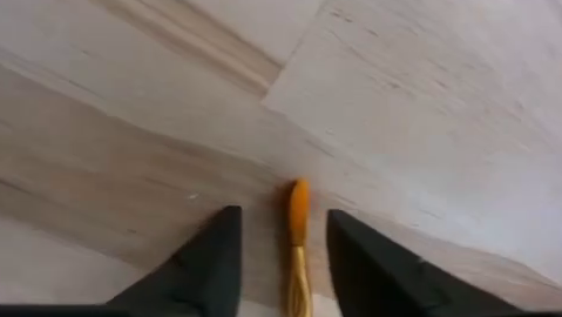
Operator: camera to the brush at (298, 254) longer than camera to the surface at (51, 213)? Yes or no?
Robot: Yes
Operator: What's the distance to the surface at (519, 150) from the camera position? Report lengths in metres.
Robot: 0.150 m
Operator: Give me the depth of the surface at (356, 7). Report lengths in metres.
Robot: 0.100 m
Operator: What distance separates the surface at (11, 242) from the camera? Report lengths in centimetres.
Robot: 9.4 cm
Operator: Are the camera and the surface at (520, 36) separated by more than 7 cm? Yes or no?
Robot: Yes
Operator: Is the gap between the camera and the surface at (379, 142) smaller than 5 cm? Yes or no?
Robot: No
